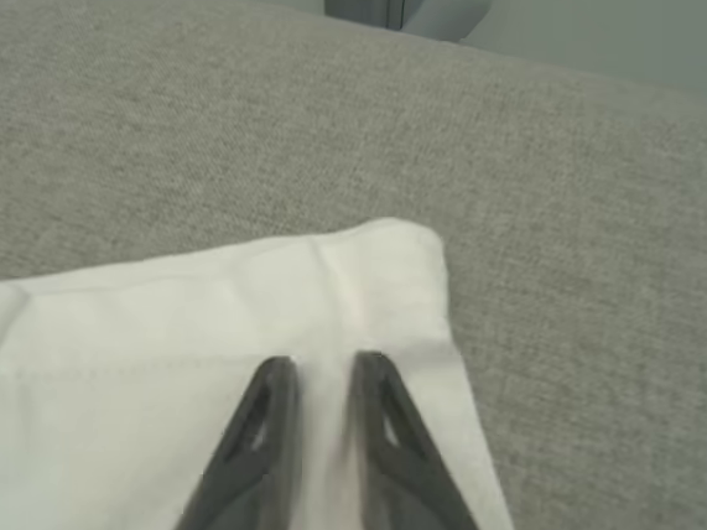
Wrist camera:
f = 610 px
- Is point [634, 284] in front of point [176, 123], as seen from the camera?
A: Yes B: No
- A
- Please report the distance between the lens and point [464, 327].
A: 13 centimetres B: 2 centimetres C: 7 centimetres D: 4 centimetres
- A
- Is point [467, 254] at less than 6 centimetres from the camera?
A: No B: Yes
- A
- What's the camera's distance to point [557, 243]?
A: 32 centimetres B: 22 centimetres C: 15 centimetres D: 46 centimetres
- C
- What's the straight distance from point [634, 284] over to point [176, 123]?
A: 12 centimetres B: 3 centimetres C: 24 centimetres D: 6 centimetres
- A
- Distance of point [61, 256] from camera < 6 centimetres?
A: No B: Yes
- A
